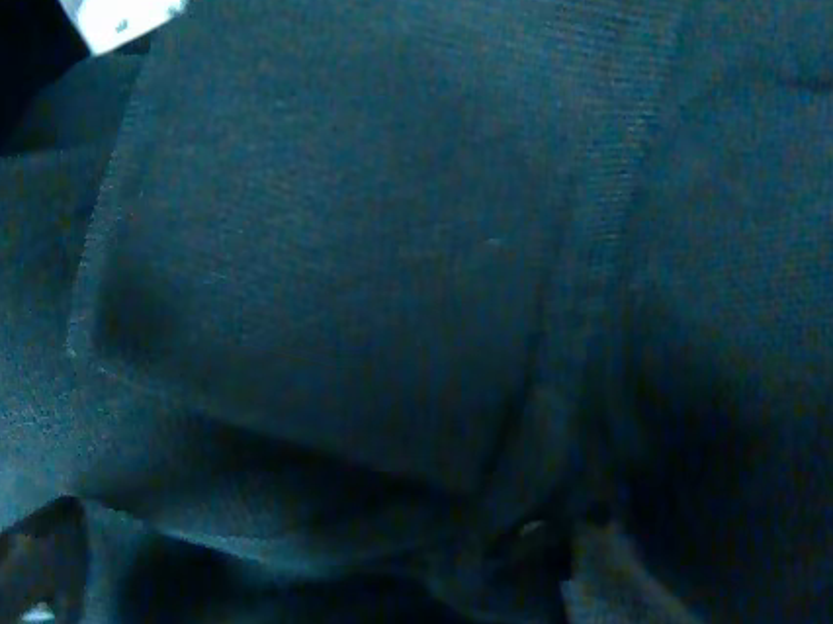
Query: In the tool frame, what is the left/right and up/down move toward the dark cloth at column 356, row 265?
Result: 0.004m right / 0.042m up.
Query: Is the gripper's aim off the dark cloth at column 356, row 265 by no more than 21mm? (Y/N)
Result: N.
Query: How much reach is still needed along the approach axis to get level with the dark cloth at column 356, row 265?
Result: Around 0.011m.
